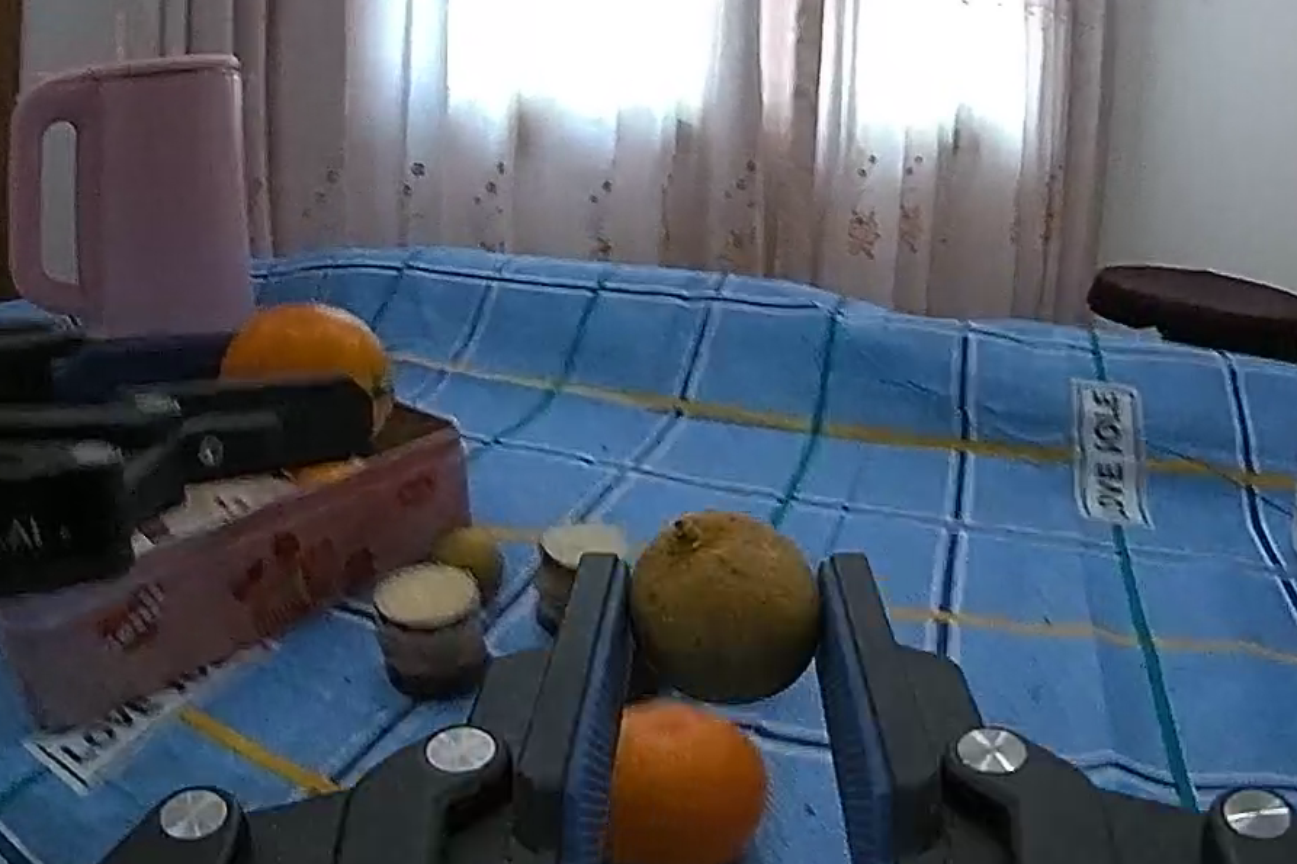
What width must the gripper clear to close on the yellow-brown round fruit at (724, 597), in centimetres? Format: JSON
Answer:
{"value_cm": 2.4}
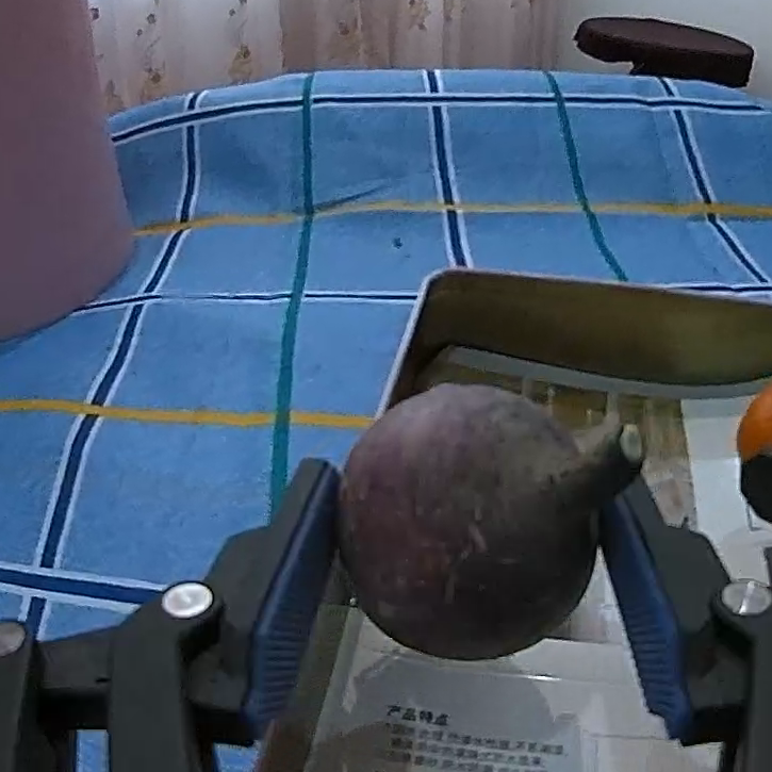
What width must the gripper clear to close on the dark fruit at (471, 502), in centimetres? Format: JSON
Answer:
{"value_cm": 4.4}
